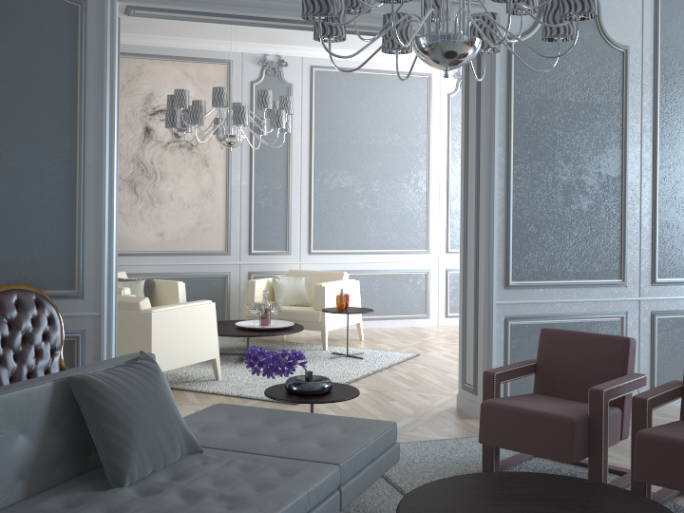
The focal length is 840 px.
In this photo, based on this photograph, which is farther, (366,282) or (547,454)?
(366,282)

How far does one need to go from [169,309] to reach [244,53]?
3.40m

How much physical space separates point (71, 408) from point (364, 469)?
3.28 feet

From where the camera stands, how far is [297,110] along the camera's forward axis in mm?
8101

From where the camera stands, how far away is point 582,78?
4887mm

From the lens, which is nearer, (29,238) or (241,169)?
(29,238)

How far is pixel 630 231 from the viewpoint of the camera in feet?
16.5

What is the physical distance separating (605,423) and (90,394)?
2.05 metres

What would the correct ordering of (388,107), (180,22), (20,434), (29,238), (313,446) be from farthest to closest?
(388,107) > (180,22) > (29,238) > (313,446) > (20,434)

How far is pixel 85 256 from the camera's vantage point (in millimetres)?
4091

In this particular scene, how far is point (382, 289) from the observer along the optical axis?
8476 millimetres

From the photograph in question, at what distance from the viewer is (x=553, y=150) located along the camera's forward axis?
191 inches

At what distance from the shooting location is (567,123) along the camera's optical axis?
192 inches

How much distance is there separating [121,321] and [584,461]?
2.90m

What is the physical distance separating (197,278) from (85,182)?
3870 millimetres

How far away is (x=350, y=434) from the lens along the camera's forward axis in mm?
3090

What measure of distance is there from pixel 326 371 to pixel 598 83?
2738mm

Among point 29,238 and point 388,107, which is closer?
point 29,238

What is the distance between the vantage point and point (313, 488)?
2521mm

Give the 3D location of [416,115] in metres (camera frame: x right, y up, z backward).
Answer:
(0.76, 1.43, -8.49)

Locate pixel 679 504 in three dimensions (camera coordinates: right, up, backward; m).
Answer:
(1.37, -1.00, -3.45)

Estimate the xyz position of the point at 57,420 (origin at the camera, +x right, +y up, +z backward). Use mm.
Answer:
(-838, -481, -2527)

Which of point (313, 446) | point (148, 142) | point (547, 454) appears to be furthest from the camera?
point (148, 142)
